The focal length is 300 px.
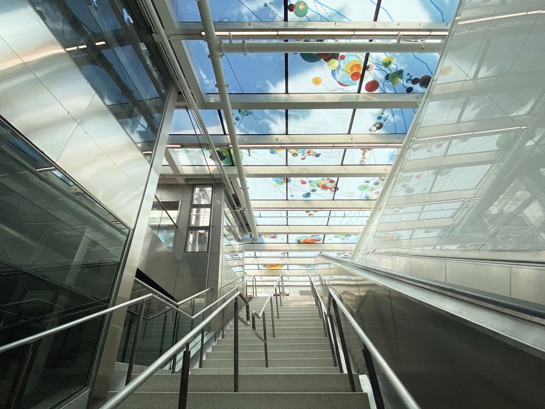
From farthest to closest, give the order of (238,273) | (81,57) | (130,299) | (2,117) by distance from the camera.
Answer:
(238,273) > (130,299) > (81,57) > (2,117)

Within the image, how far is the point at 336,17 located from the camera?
548 centimetres

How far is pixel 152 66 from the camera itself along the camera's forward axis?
5582mm

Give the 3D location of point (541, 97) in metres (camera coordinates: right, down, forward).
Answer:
(1.91, -0.76, 2.10)

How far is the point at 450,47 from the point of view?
3.76m

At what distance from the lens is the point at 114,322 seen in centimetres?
364

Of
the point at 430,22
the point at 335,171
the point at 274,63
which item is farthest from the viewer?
the point at 335,171

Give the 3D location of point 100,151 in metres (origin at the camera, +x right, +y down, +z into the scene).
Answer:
(-2.15, -0.67, 3.68)

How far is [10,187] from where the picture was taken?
7.62 feet

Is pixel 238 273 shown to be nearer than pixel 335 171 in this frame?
No

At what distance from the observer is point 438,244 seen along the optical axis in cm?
380

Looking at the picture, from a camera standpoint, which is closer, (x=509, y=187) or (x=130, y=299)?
(x=509, y=187)

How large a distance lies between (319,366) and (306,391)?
1.16 meters

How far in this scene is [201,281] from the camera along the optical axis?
9.17 meters

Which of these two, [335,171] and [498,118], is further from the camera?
[335,171]

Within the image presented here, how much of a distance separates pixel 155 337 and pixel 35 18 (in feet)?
11.8

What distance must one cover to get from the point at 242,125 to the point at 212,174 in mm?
2760

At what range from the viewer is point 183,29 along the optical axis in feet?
17.6

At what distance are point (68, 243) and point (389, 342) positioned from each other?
3145mm

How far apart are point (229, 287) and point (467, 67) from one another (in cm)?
925

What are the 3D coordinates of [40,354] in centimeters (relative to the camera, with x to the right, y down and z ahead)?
(-196, 126, 249)

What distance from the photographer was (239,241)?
14312 millimetres

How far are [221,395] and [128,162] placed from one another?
3440 millimetres
